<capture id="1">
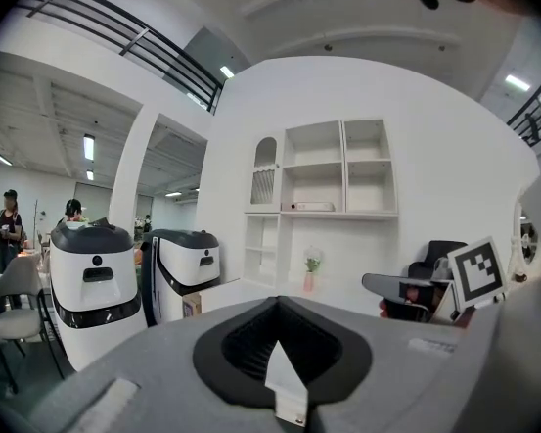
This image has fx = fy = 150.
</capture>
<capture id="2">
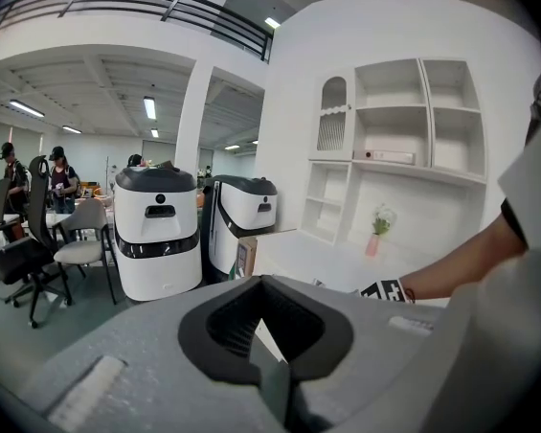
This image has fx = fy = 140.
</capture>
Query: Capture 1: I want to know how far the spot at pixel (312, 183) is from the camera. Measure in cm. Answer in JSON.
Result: {"estimate_cm": 115.1}
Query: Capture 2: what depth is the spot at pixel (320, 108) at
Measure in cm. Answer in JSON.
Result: {"estimate_cm": 81.5}
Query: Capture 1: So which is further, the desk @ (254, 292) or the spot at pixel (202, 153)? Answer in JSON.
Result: {"estimate": "spot at pixel (202, 153)"}
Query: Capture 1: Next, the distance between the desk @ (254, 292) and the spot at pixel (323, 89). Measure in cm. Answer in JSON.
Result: {"estimate_cm": 193.7}
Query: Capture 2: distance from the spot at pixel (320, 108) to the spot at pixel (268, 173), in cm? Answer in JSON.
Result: {"estimate_cm": 96.5}
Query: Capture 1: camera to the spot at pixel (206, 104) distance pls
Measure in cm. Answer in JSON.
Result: {"estimate_cm": 209.2}
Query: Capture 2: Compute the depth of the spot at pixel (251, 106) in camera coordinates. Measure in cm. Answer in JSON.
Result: {"estimate_cm": 242.8}
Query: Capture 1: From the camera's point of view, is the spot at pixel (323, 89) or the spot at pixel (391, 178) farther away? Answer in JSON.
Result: {"estimate": "spot at pixel (323, 89)"}
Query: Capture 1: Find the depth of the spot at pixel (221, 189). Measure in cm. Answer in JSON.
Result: {"estimate_cm": 167.8}
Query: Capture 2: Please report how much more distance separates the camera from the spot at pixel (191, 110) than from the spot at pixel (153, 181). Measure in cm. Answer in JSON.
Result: {"estimate_cm": 56.2}
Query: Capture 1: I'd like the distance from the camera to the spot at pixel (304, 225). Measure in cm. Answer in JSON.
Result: {"estimate_cm": 114.9}
